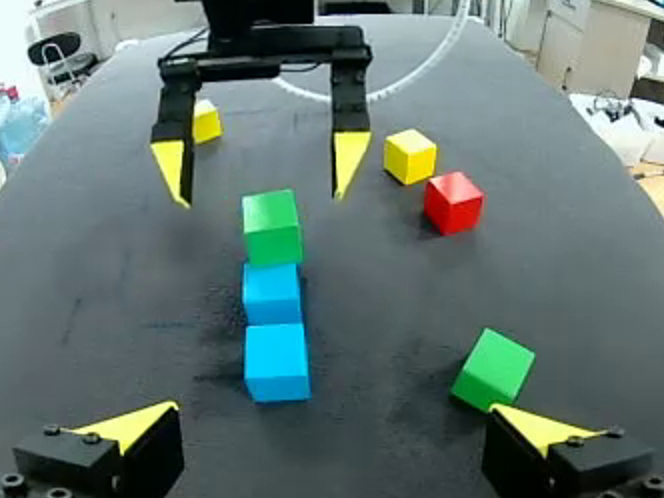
(1) Please report the distance between the lens and the spot at 617,47. No need to be exact. Answer in a sentence.
Solution: Its depth is about 1.50 m.
(2) how far behind the spot at 179,67, depth-wise, is the spot at 115,177? No need to be exact. Tell me briefly.
Solution: About 0.13 m.
(3) Straight-line distance, the spot at 181,245 to the spot at 43,391? No need to be exact. Tell me briefly.
Solution: Best guess: 0.15 m.
(4) From where the camera is, is the spot at 211,205 the more distant one compared to the spot at 321,347? (yes/no)
Solution: Yes.
(5) Where along the depth axis is the spot at 43,391, counting from the camera? No need to be exact. Answer in a sentence.
Solution: The spot at 43,391 sits about 0.21 m away.
(6) Tell me how far into the scene the spot at 181,245 sits, measured from the camera. No need to be exact. Tell me briefly.
Solution: Looks like 0.30 m.
